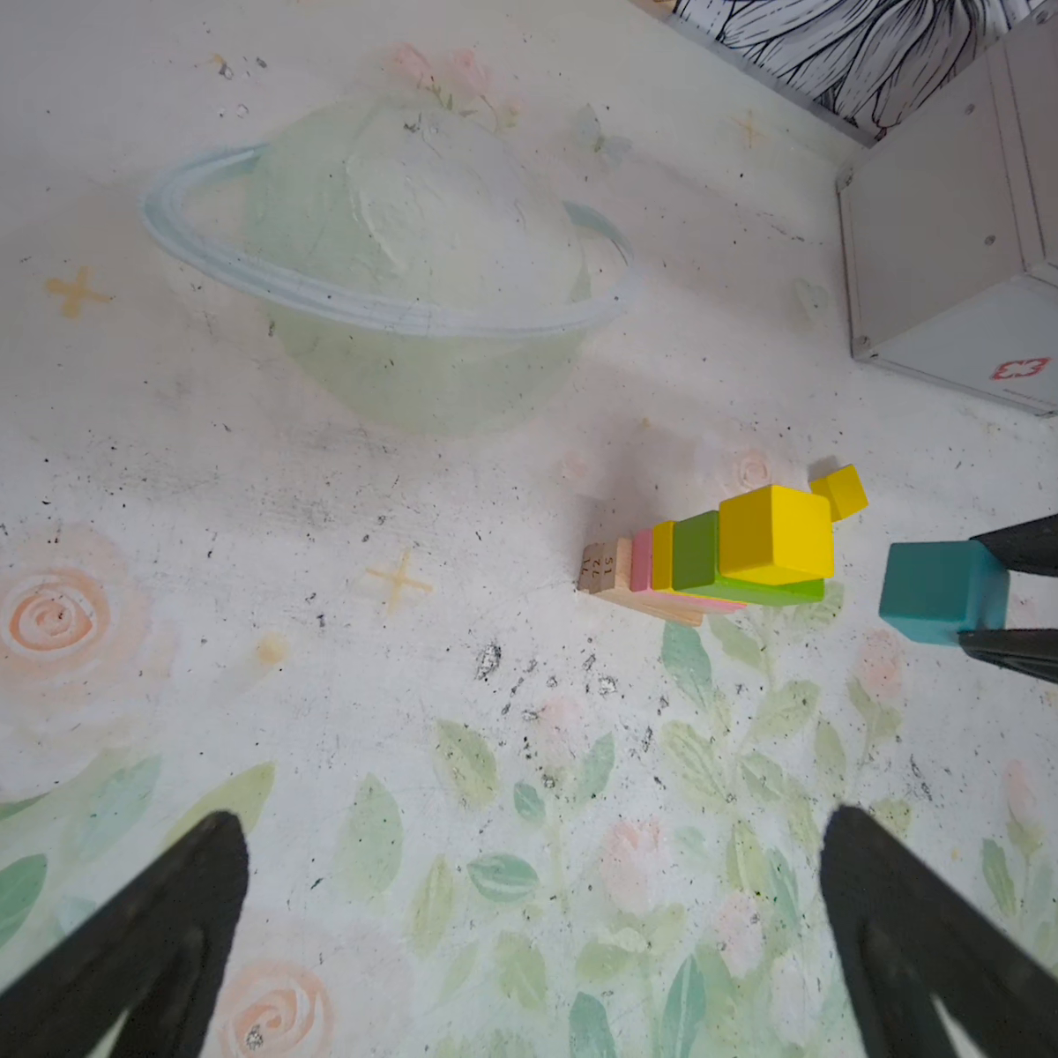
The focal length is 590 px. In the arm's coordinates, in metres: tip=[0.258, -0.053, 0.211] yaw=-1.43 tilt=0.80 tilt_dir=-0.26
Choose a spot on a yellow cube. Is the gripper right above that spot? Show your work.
Yellow cube: at (775, 534)
Going straight down, the gripper lands at: (365, 739)
Gap right in the picture ≈ 0.124 m
Gap up in the picture ≈ 0.072 m
Picture right, in the arm's axes = (cos(yaw), sin(yaw)) = (cos(-1.43), sin(-1.43)) = (0.140, -0.990)
Picture up, in the arm's axes = (-sin(yaw), cos(yaw)) = (0.990, 0.140)
Move = gap right · picture right + gap up · picture up = 0.124 · (0.140, -0.990) + 0.072 · (0.990, 0.140) = (0.089, -0.113) m
New position = tip + move = (0.258, -0.053) + (0.089, -0.113) = (0.347, -0.166) m
Distance to move = √(0.089² + (-0.113)²) = 0.144 m
Lined up (within 0.02 m)? 0.144 ≥ 0.02, so no
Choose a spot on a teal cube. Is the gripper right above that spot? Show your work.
Teal cube: at (940, 592)
Going straight down, the gripper lands at: (365, 739)
Gap right in the picture ≈ 0.179 m
Gap up in the picture ≈ 0.052 m
Picture right, in the arm's axes = (cos(yaw), sin(yaw)) = (cos(-1.43), sin(-1.43)) = (0.140, -0.990)
Picture up, in the arm's axes = (-sin(yaw), cos(yaw)) = (0.990, 0.140)
Move = gap right · picture right + gap up · picture up = 0.179 · (0.140, -0.990) + 0.052 · (0.990, 0.140) = (0.077, -0.170) m
New position = tip + move = (0.258, -0.053) + (0.077, -0.170) = (0.335, -0.223) m
Distance to move = √(0.077² + (-0.170)²) = 0.187 m
Lined up (within 0.02 m)? 0.187 ≥ 0.02, so no
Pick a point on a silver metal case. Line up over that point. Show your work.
Silver metal case: at (1039, 247)
Going straight down, the gripper lands at: (365, 739)
Gap right in the picture ≈ 0.353 m
Gap up in the picture ≈ 0.251 m
Picture right, in the arm's axes = (cos(yaw), sin(yaw)) = (cos(-1.43), sin(-1.43)) = (0.140, -0.990)
Picture up, in the arm's axes = (-sin(yaw), cos(yaw)) = (0.990, 0.140)
Move = gap right · picture right + gap up · picture up = 0.353 · (0.140, -0.990) + 0.251 · (0.990, 0.140) = (0.298, -0.314) m
New position = tip + move = (0.258, -0.053) + (0.298, -0.314) = (0.556, -0.367) m
Distance to move = √(0.298² + (-0.314)²) = 0.433 m
Lined up to begin with (within 0.02 m)? 0.433 ≥ 0.02, so no
